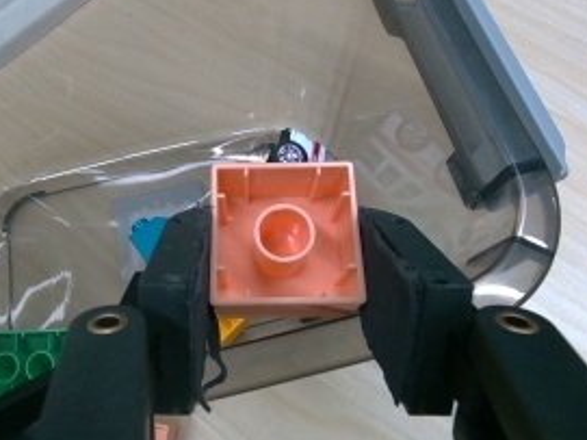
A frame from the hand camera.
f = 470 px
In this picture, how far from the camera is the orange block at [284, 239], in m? 0.102 m
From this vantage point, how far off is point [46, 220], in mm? 249 mm
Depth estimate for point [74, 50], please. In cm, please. 29.7 cm
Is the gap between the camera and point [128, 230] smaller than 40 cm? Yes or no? Yes
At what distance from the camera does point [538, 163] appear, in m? 0.128 m
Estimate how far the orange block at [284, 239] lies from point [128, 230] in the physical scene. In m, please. 0.171 m
